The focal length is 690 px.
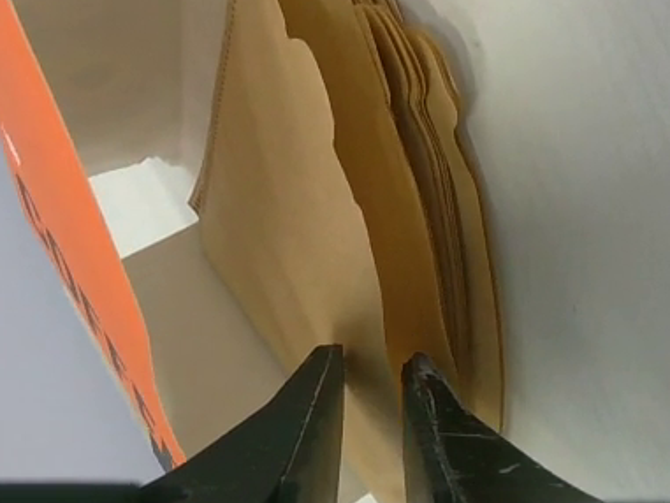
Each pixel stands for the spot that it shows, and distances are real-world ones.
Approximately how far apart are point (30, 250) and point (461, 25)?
1.230 ft

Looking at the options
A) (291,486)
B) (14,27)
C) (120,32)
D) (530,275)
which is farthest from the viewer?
(120,32)

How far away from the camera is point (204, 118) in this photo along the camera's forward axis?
0.208 metres

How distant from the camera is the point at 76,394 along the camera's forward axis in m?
0.418

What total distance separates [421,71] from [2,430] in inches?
14.55

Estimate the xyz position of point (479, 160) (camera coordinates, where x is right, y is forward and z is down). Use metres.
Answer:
(0.026, 0.125, -0.016)

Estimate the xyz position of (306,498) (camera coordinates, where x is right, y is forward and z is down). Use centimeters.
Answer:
(-0.3, 7.5, 2.7)

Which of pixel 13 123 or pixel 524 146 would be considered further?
pixel 13 123

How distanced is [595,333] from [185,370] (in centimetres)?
12.8

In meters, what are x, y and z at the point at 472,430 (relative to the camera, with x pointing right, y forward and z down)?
(0.020, 0.096, 0.025)

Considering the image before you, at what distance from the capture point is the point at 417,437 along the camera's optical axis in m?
0.095

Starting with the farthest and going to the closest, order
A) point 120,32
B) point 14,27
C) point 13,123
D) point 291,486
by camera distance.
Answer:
point 120,32, point 13,123, point 14,27, point 291,486

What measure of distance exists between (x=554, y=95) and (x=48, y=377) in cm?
38.3

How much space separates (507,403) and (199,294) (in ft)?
0.365

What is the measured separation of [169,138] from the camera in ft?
0.750

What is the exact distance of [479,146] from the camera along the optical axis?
0.406ft

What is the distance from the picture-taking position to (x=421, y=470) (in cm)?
8.6

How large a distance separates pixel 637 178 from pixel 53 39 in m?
0.139

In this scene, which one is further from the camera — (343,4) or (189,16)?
(189,16)

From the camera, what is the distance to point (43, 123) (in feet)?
0.383

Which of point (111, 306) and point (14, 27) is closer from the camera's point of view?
point (14, 27)

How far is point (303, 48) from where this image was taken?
126 millimetres

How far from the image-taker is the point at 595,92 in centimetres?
10.0
